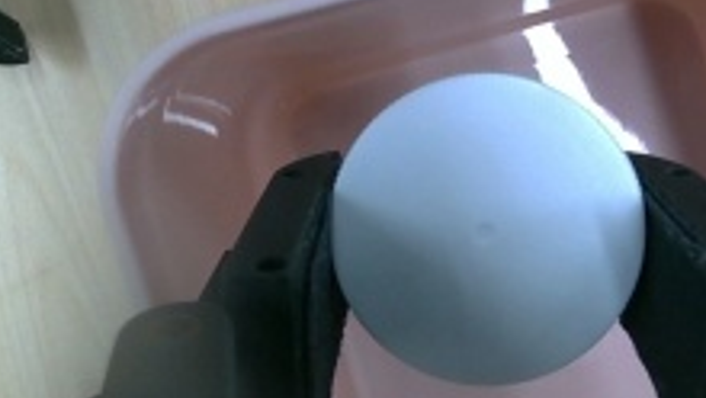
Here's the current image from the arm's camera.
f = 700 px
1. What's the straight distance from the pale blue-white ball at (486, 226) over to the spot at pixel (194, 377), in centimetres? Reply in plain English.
About 3.9 centimeters apart.
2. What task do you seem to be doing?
I seem to be picking up a round, pale object from a pink container or placing it there.
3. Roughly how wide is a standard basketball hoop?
About 46 cm (18 inches)
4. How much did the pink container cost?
I can't tell its price from the photo.
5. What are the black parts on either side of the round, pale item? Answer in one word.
Gripper
